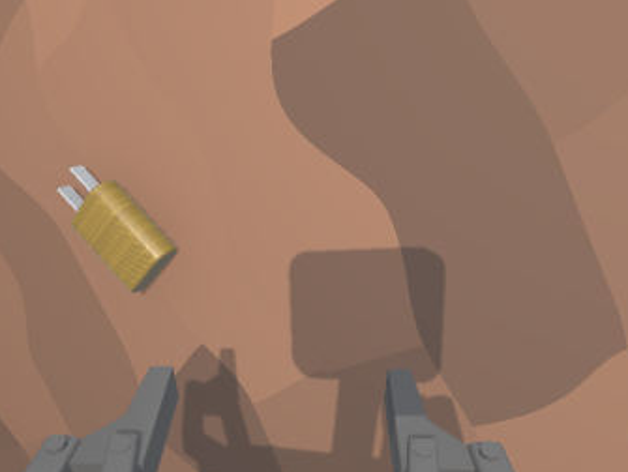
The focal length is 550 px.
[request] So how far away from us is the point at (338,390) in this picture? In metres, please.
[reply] 0.222 metres
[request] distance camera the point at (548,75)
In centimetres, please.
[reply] 16.6 centimetres
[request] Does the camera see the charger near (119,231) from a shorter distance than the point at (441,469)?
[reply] nope
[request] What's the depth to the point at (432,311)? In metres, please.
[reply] 0.198 metres
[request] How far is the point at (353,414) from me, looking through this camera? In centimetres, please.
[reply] 22.2 centimetres
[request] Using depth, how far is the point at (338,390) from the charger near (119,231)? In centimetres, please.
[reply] 11.1 centimetres
